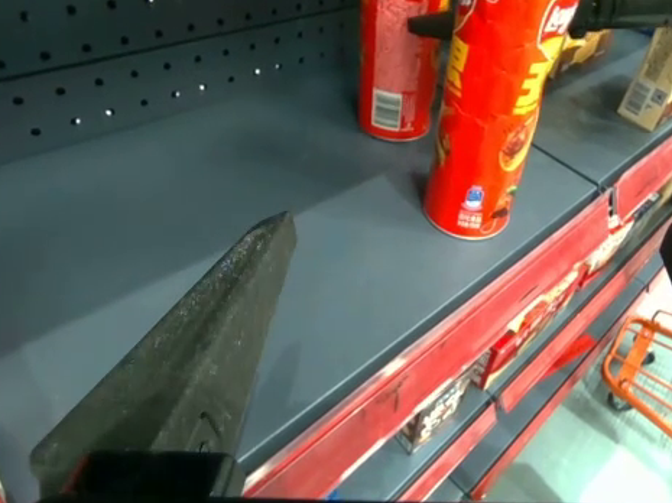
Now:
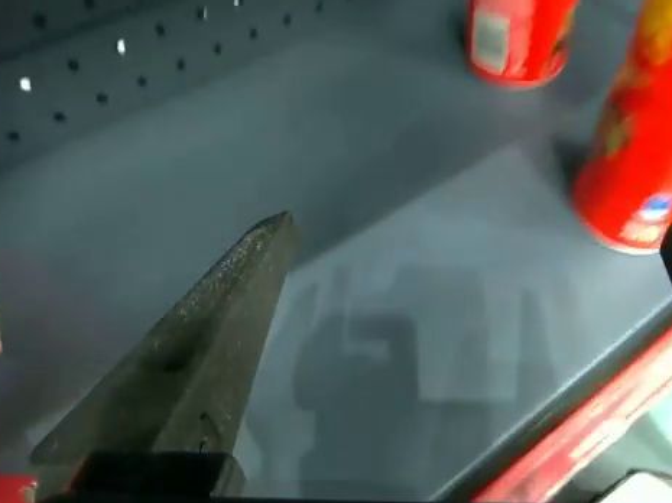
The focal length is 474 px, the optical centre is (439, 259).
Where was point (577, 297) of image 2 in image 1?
[431, 267]
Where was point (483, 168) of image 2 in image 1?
[359, 190]
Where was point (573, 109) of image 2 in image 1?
[423, 154]
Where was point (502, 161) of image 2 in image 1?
[373, 186]
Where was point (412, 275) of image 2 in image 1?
[308, 257]
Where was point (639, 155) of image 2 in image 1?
[457, 160]
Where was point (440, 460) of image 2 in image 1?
[334, 372]
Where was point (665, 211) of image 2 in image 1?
[481, 201]
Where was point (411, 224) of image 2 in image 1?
[305, 226]
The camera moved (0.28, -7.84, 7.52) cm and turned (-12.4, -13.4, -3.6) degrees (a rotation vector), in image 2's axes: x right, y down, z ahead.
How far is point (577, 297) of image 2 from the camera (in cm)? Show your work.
Match in image 1: (431, 267)
Lens distortion: small
Without the rotation = (431, 267) rotated by (12.4, 13.4, 3.6) degrees = (548, 165)
Disparity in y = 165 - 297 = -132 px
Pixels from centre = 165 - 259 = -94 px
Depth = (focal length × move down - pixels from centre × move ahead) / disparity = (474 × (-7.84) - (-94) × 7.52) / (-132) = (-3716.16 - (-706.88)) / (-132) = -3009.28 / (-132) = 22.8 cm
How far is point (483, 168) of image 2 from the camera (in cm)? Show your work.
Match in image 1: (359, 190)
Lens distortion: small
Without the rotation = (359, 190) rotated by (12.4, 13.4, 3.6) degrees = (478, 79)
Disparity in y = 79 - 168 = -89 px
Pixels from centre = 79 - 259 = -180 px
Depth = (focal length × move down - pixels from centre × move ahead) / disparity = (474 × (-7.84) - (-180) × 7.52) / (-89) = (-3716.16 - (-1353.6)) / (-89) = -2362.56 / (-89) = 26.5 cm
